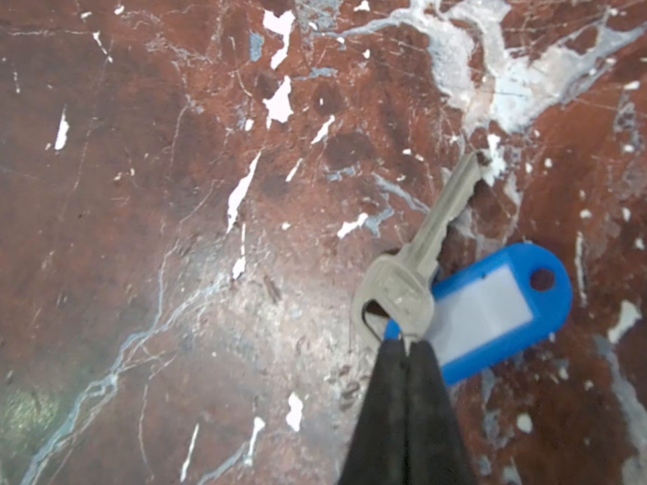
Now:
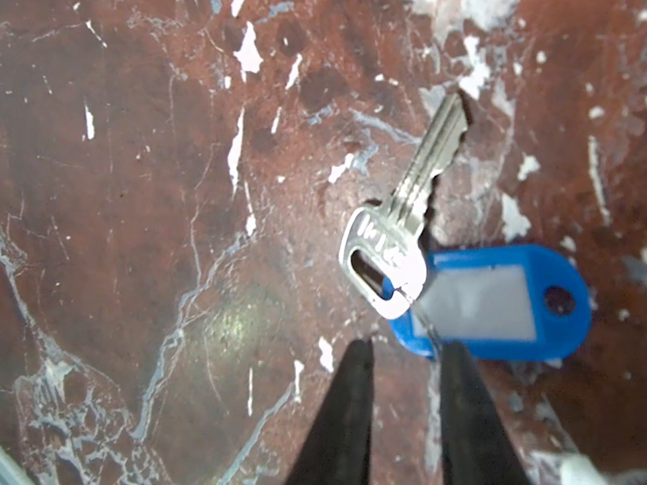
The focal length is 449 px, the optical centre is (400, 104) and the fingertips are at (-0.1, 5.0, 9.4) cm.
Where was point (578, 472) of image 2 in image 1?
out of view
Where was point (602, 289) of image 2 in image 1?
[574, 361]
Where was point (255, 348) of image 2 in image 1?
[209, 402]
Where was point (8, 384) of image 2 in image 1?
out of view
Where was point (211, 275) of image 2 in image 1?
[174, 316]
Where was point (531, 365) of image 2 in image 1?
[504, 429]
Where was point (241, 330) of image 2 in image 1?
[196, 380]
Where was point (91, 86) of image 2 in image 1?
[78, 96]
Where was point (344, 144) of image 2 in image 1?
[361, 203]
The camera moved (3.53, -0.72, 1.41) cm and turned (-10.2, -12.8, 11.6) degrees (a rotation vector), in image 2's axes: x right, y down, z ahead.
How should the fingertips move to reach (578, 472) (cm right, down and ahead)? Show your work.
Match in image 1: out of view, so can't triangulate
Estimated depth ≈ 9.7 cm
Right of the camera ≈ 3.9 cm
Down from the camera ≈ 7.5 cm
From the fingertips = (right, down, depth) - fingertips = (3.9, 7.5, 9.7) - (-0.1, 5.0, 9.4) = (4.0, 2.5, 0.3) cm
Between the fingers? no
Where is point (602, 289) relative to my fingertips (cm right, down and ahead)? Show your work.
Match in image 1: (574, 361)
Lens distortion: small
Corrected for the turn = (574, 361) rotated by (10.2, 12.8, -11.6) degrees = (727, 238)
Parallax in x = 727 - 602 = 125 px
Pixels from centre = 727 - 400 = 327 px
Depth = (focal length · move right - pixels from centre · move ahead) / parallax = (449 · 3.53 - 327 · 1.41) / 125 = (1584.97 - 461.07) / 125 = 1123.9 / 125 = 9.0 cm
Right of the camera ≈ 4.1 cm
Down from the camera ≈ 3.5 cm
From the fingertips = (right, down, depth) - fingertips = (4.1, 3.5, 9.0) - (-0.1, 5.0, 9.4) = (4.2, -1.5, -0.4) cm
Between the fingers? maybe
